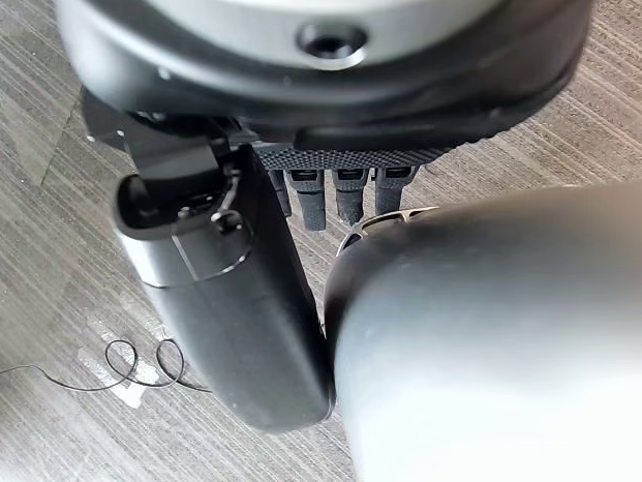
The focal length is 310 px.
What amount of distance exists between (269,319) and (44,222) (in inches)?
44.53

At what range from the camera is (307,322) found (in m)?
0.076

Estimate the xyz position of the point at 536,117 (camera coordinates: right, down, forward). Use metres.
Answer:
(0.410, -0.235, 0.607)

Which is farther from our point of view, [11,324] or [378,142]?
[11,324]

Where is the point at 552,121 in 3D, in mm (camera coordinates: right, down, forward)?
(438, -226, 602)

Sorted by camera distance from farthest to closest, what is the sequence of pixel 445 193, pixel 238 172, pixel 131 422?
1. pixel 131 422
2. pixel 445 193
3. pixel 238 172

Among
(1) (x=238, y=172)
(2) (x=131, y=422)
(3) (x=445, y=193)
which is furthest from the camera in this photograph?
(2) (x=131, y=422)

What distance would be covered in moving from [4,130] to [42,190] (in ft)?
0.759

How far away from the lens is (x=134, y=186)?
2.49 inches

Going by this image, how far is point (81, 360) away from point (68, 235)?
37.1cm

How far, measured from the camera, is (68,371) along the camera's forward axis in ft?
3.031

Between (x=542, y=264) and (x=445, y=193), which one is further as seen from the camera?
(x=445, y=193)

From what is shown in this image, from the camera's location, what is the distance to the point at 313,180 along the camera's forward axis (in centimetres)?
14.0

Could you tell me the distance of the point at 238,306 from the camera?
0.064 m

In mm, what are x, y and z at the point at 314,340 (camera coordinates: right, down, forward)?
(-2, 26, 79)

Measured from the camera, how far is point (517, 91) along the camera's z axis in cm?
5.1

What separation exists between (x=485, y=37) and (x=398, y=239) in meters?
0.052

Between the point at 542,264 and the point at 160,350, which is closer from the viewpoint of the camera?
the point at 542,264

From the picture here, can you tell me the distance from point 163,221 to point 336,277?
5.2cm

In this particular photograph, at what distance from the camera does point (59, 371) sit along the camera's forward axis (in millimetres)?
937

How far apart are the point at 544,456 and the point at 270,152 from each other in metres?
0.088

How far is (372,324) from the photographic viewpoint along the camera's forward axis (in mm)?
77

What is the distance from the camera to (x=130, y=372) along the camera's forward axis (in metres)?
0.851
